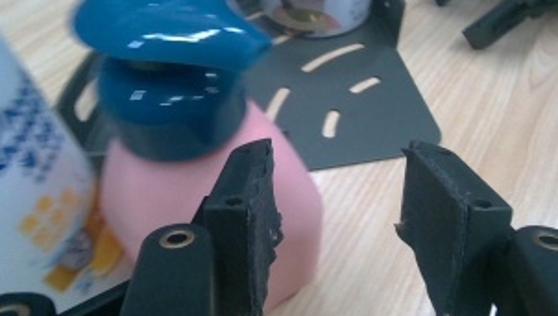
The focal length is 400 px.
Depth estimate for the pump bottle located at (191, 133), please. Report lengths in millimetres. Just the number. 99
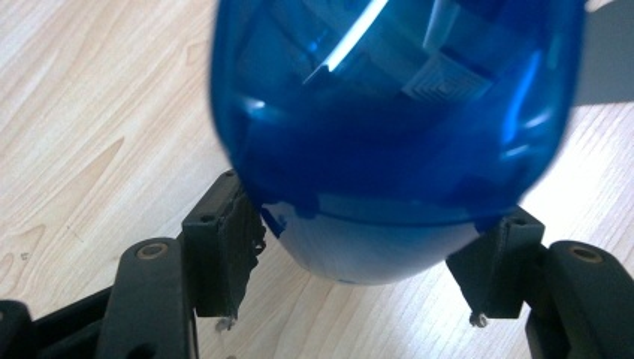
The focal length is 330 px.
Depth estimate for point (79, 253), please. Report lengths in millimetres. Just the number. 197
